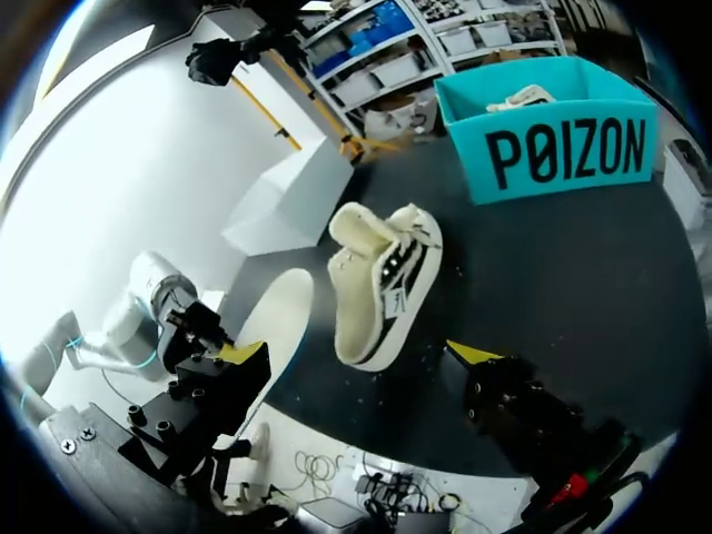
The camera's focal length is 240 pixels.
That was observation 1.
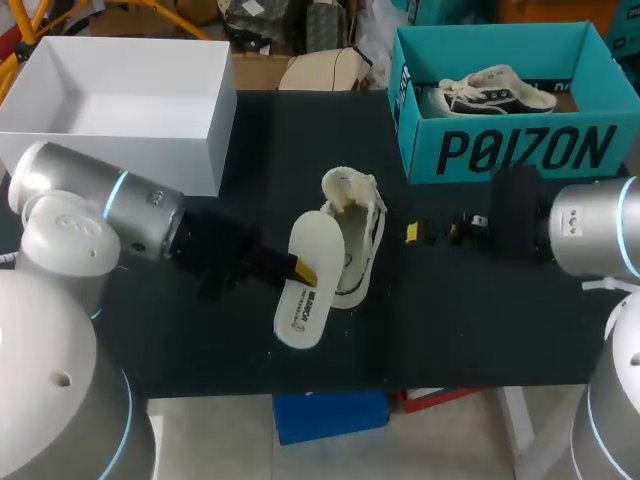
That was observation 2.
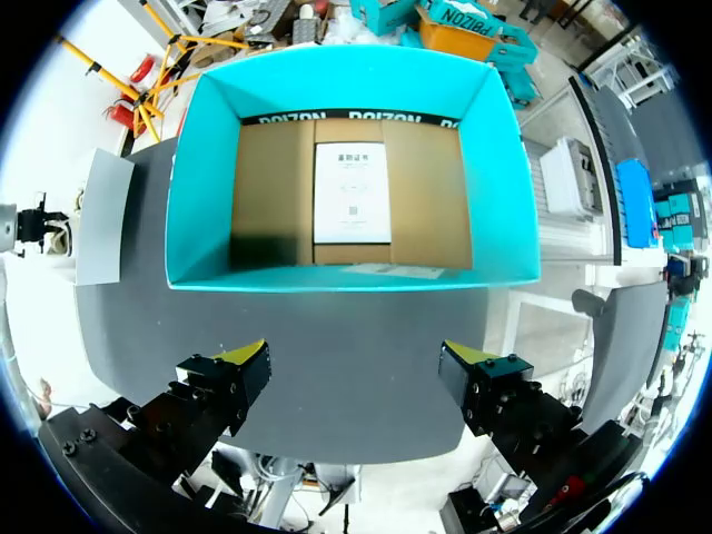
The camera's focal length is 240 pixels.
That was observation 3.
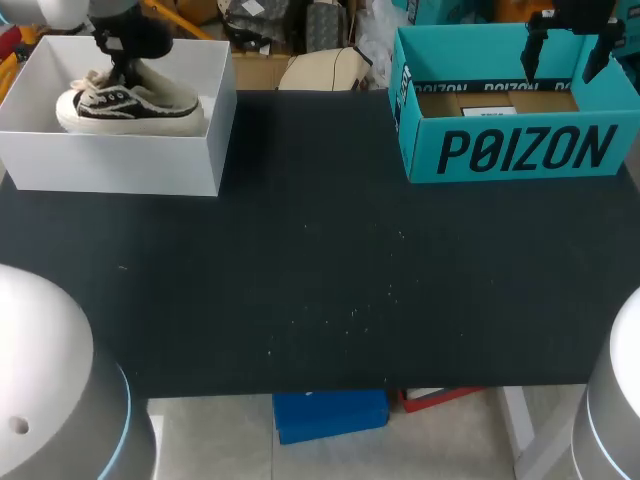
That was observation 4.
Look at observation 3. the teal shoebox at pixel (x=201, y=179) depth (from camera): 9.8 inches
